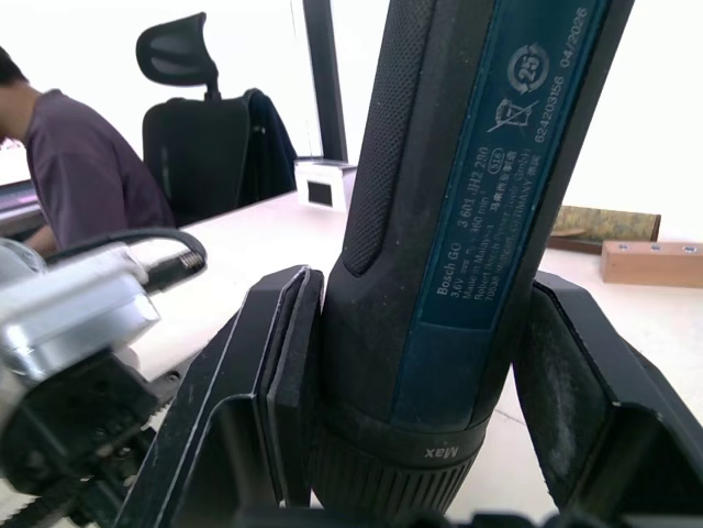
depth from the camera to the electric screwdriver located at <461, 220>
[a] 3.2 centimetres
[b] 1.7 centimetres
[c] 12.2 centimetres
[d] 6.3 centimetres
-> [d]
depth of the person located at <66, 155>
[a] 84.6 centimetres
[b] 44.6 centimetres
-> [a]
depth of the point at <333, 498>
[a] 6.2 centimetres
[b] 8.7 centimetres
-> [b]
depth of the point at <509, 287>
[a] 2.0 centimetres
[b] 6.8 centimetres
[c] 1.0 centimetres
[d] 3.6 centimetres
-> [b]
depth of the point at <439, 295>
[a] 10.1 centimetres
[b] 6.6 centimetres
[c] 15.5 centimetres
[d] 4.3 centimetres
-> [b]
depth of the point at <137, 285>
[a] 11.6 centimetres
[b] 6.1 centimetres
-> [a]
